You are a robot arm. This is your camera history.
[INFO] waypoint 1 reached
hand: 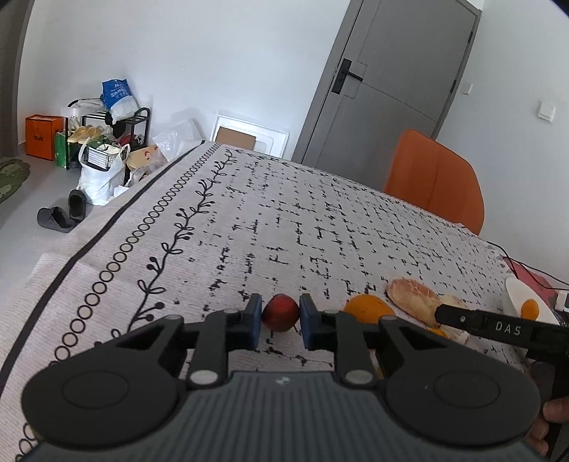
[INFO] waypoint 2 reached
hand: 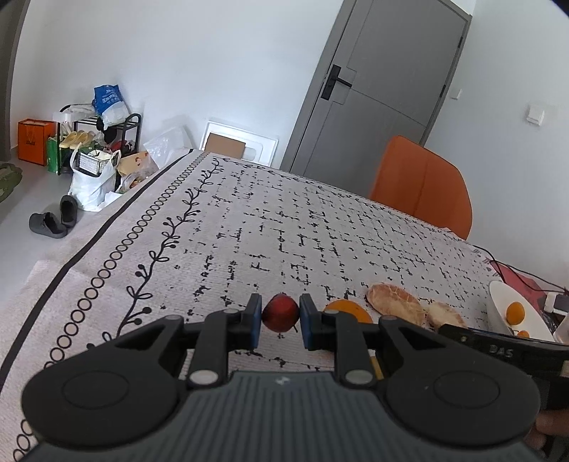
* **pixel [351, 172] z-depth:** 6 ft.
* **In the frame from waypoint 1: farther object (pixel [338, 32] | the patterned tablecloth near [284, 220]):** Pixel [338, 32].
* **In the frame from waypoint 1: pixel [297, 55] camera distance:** 4 ft.
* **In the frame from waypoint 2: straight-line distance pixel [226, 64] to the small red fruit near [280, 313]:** 5 ft.
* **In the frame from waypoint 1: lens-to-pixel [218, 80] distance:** 5 ft.
